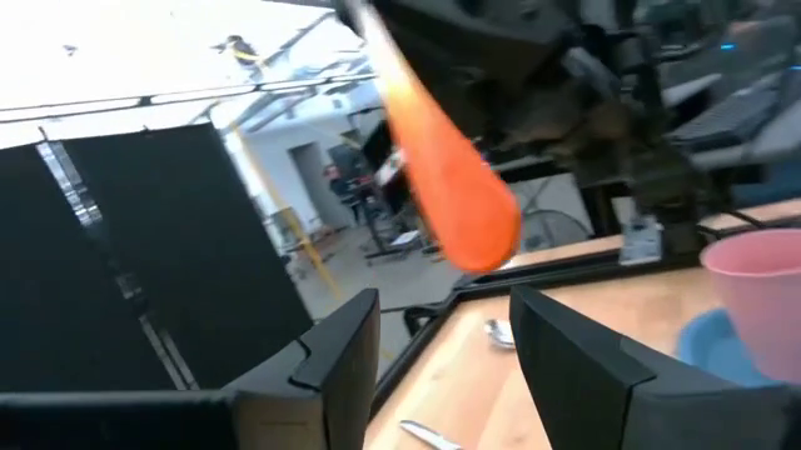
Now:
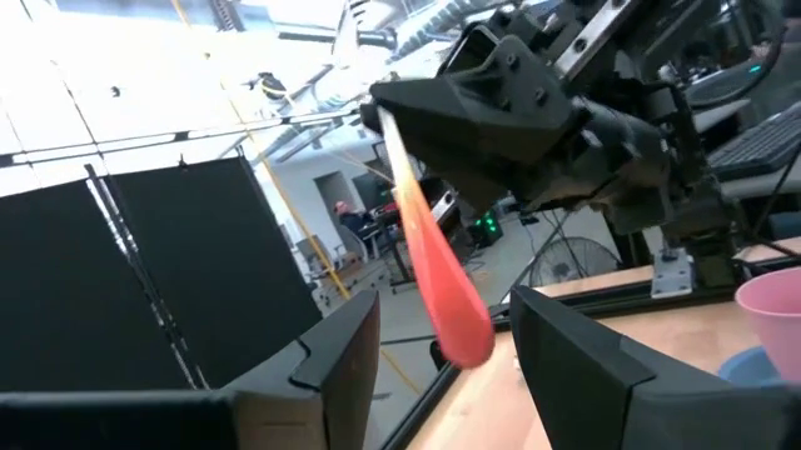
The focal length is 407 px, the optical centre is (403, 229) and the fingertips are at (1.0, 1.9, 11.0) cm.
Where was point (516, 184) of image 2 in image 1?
[494, 113]
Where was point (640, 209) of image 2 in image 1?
[601, 162]
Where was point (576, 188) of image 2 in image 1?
[549, 128]
